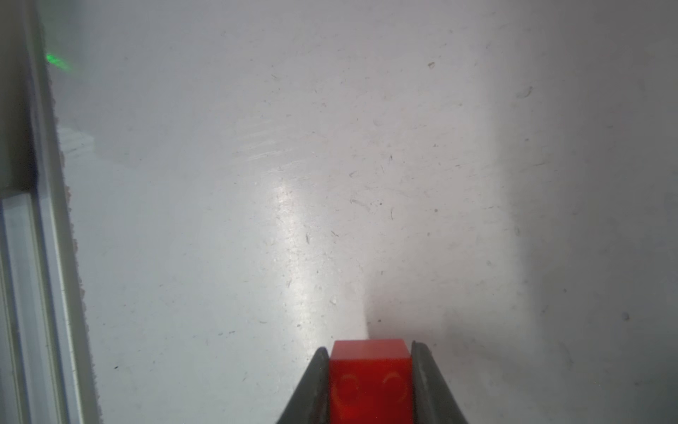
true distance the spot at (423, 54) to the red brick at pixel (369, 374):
14 cm
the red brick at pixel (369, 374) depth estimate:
8 cm
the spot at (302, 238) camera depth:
13 cm
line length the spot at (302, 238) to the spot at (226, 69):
11 cm
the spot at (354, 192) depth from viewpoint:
13 cm
